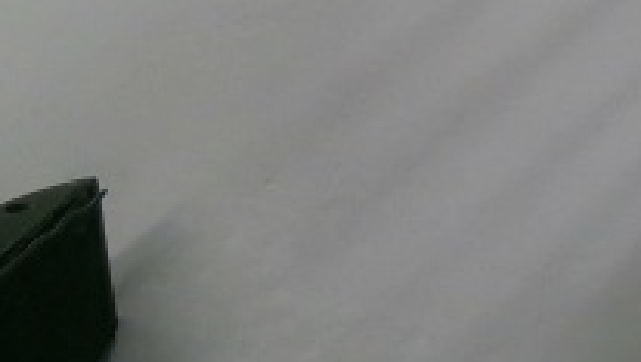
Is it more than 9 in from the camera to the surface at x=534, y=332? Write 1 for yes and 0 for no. 0
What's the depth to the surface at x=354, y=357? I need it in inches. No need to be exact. 4 in.
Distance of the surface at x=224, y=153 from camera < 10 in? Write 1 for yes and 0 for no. 1
